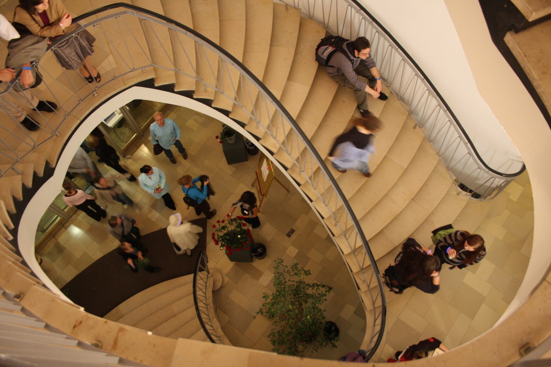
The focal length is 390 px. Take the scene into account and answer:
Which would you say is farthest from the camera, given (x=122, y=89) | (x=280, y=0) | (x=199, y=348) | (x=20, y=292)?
(x=280, y=0)

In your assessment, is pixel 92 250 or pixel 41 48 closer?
pixel 41 48

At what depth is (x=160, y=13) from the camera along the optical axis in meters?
5.97

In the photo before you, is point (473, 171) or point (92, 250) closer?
point (473, 171)

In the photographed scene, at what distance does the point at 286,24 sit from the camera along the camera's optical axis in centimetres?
652

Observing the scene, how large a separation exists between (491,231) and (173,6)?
6173 mm

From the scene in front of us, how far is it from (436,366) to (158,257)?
19.7 ft

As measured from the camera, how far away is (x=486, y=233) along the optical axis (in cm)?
628

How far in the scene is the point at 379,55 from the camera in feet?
21.6

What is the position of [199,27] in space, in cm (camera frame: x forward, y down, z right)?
(611, -243, -119)

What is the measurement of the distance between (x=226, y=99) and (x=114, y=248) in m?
4.15

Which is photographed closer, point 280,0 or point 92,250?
point 280,0

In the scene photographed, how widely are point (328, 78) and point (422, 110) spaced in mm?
1665

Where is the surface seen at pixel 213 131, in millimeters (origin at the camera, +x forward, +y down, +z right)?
(9070, -1196, -1431)

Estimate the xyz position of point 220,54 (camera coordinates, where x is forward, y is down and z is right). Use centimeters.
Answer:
(475, -156, -67)

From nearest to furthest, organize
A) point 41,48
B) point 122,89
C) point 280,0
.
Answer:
1. point 41,48
2. point 122,89
3. point 280,0

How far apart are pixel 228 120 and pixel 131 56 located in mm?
1673

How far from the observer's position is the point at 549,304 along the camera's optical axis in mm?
3010

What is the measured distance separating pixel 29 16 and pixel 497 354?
5.71 metres

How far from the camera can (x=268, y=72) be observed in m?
6.25

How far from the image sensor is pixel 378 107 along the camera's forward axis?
649cm

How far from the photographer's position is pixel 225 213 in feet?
26.8

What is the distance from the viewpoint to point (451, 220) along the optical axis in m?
6.31
